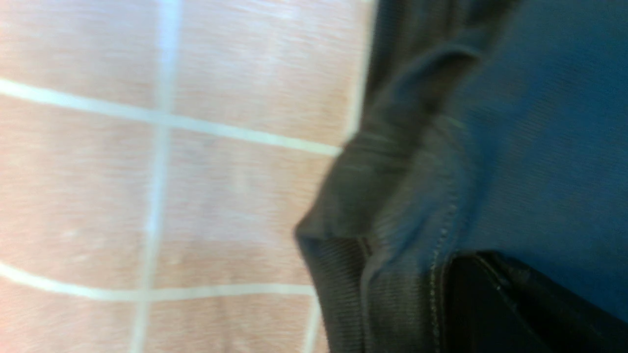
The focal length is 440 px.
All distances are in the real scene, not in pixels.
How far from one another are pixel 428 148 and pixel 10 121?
0.305ft

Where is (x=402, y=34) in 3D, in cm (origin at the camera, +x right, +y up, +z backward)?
(2.1, 3.6, -10.8)

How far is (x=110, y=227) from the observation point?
101 millimetres

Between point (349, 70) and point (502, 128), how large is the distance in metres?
0.042

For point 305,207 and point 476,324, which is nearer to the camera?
point 476,324

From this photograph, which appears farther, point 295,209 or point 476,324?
point 295,209

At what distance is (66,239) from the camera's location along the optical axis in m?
0.099

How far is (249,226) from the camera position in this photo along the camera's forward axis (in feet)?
0.349

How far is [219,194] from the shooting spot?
101mm

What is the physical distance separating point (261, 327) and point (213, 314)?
0.042ft

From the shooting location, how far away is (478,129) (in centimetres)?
11.1

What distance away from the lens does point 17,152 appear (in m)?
0.094

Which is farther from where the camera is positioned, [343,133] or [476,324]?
[343,133]

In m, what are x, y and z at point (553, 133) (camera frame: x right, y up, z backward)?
(0.062, 0.013, -0.115)

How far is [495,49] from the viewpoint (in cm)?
11.2

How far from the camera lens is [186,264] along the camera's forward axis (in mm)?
106

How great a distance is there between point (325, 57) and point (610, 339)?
0.266 feet

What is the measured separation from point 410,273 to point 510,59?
59 mm

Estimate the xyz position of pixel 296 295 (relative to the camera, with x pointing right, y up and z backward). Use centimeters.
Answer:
(-0.5, -3.0, -11.6)

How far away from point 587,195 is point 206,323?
4.05 inches

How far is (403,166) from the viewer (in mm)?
109
